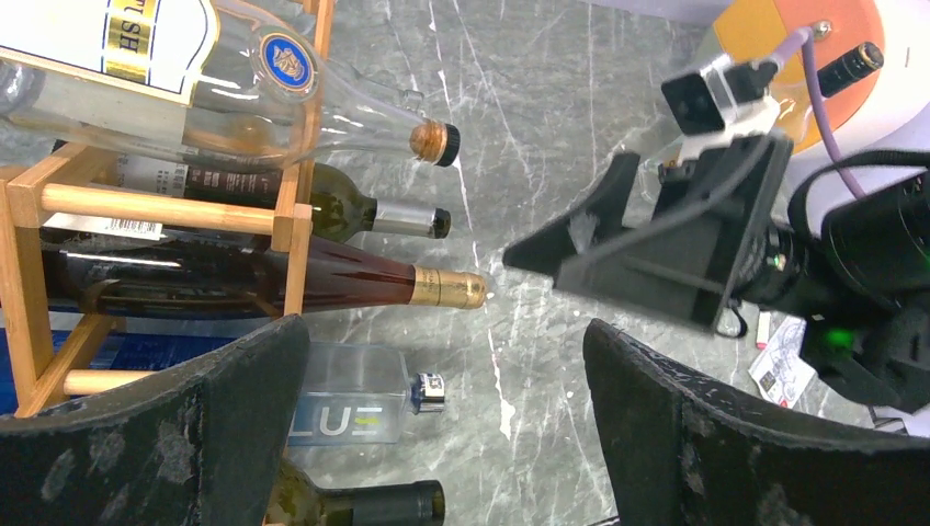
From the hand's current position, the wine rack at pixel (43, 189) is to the left.
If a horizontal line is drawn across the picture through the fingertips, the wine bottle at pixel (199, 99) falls above it.
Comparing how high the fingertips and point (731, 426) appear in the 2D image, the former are higher.
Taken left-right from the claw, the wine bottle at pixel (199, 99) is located 116 millimetres left.
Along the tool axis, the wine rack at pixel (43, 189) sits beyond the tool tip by 72 millimetres.
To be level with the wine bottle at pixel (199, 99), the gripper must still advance 113 millimetres.
